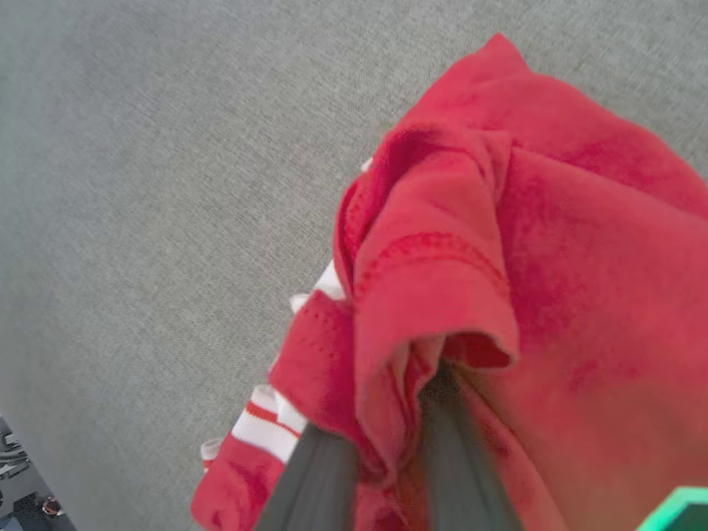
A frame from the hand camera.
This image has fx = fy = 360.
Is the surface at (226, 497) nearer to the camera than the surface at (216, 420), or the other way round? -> The surface at (226, 497).
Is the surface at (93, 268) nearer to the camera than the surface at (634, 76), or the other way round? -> The surface at (634, 76).
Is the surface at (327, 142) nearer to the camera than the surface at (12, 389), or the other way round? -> The surface at (327, 142).
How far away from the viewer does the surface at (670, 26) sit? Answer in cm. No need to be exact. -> 11cm.
